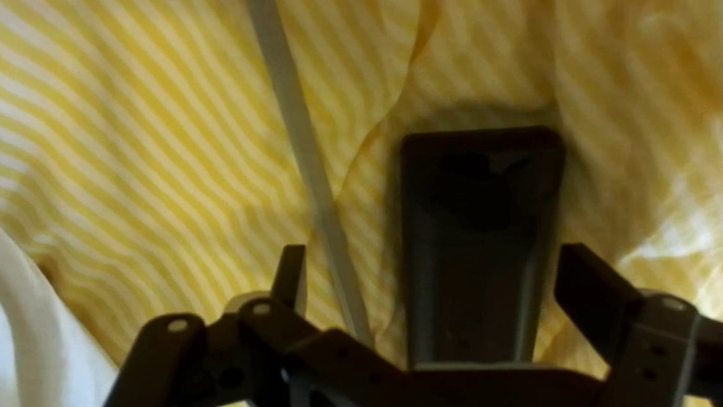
<question>How much farther away does the spot at [1, 304] sit than the spot at [652, 405], in meters? Answer in JSON.</question>
<answer>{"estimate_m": 0.068}</answer>
<question>Identify the one closer to the camera: the spot at [29, 220] or the spot at [236, 12]. Answer in JSON.</question>
<answer>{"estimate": "spot at [236, 12]"}</answer>
<question>I'd like the distance from the camera to the spot at [38, 303]. In meters, please. Answer in JSON.</question>
<answer>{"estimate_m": 0.153}</answer>
<question>Depth to the spot at [70, 12], please. In meters, please. Answer in JSON.</question>
<answer>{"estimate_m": 0.137}</answer>
